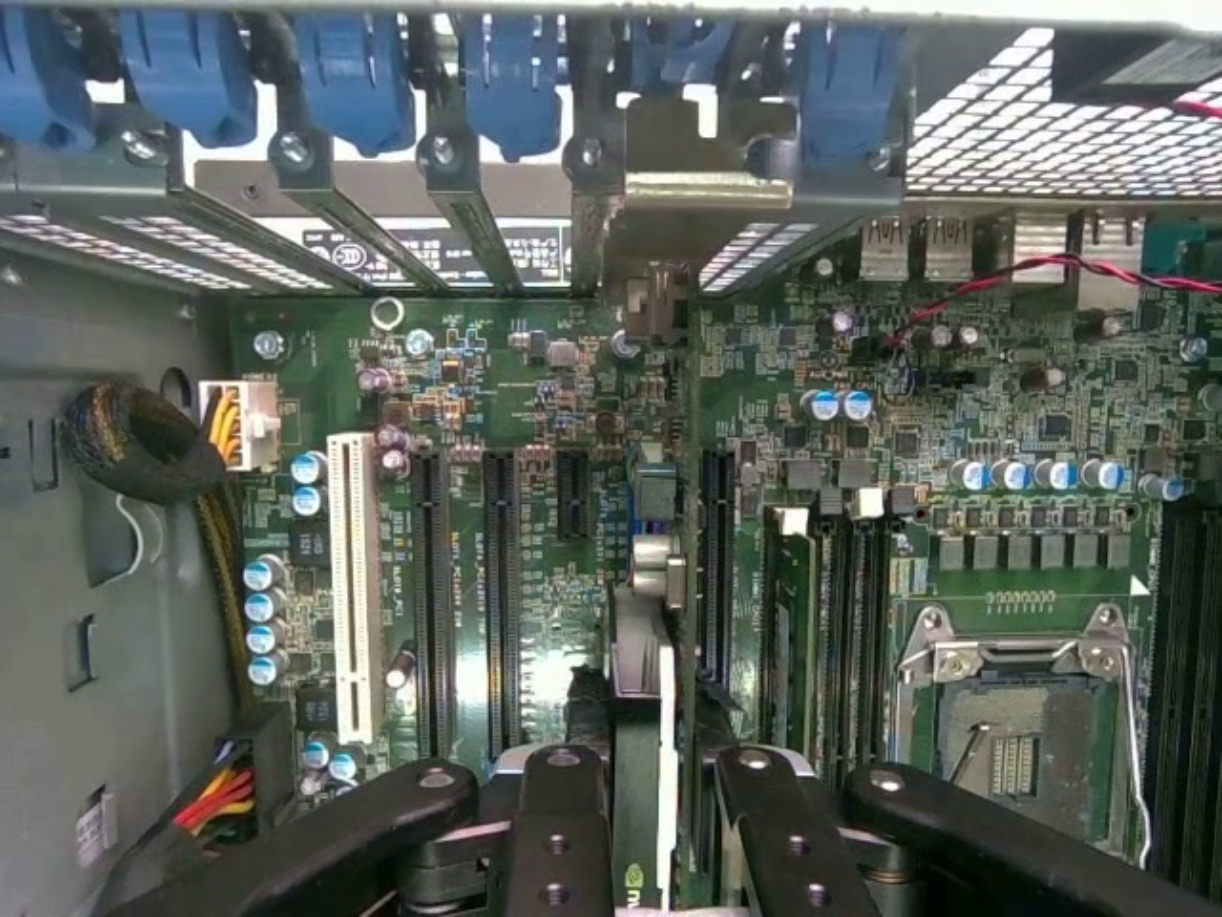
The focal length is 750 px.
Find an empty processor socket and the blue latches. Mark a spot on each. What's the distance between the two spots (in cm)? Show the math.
Empty processor socket: at (1011, 705), depth ≈ 22.9 cm
Blue latches: at (499, 77), depth ≈ 9.0 cm
Difference in the image plane ≈ 18.2 cm
Depth difference = 22.9 - 9.0 = 13.9 cm
Distance = sqrt(difference in the image plane^2 + depth difference^2) = sqrt(18.2^2 + 13.9^2) = 22.9 cm
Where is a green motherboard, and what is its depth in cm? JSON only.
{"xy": [575, 438], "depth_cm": 21.7}
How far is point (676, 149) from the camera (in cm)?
10.2
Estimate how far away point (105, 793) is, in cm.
16.4
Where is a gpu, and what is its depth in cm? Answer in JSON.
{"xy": [646, 658], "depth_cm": 14.1}
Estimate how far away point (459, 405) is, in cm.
21.4
